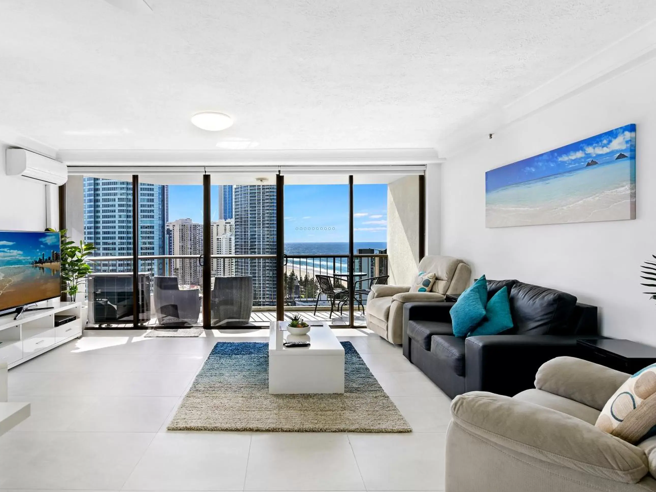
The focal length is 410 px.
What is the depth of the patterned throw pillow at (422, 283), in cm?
482.0
